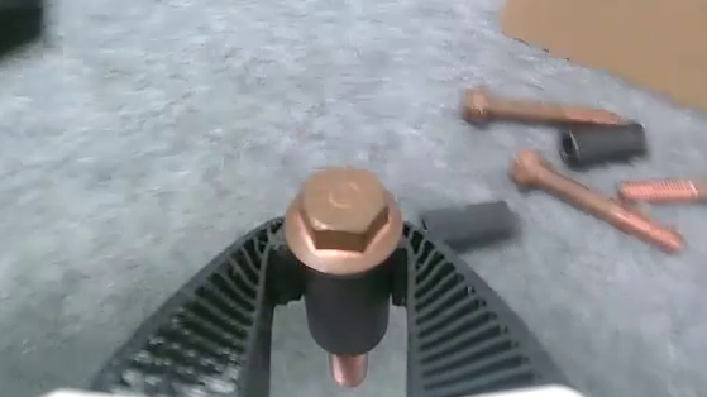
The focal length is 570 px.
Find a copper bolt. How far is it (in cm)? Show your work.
Pixel: (531, 172)
Endpoints: (515, 162), (674, 252)
Size in the image = sqrt((674 - 515)^2 + (252 - 162)^2) = 183 px
Actual size ≈ 7.2 cm
Distance = focal length * actual size / size in the image = 570 * 7.2 / 183 = 22.4 cm
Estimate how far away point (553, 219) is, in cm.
24.4
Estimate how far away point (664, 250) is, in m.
0.236
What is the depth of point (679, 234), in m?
0.233
